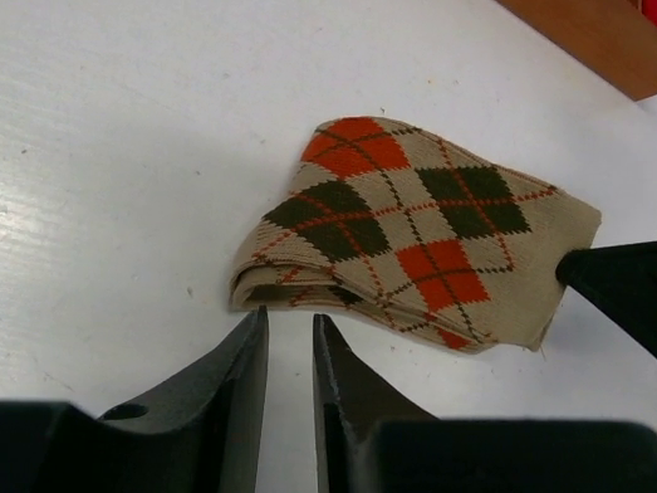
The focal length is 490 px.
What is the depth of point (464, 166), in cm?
21.5
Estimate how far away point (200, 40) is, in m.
0.217
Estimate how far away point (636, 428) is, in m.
0.034
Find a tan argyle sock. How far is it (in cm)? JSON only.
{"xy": [400, 229], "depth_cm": 21.2}
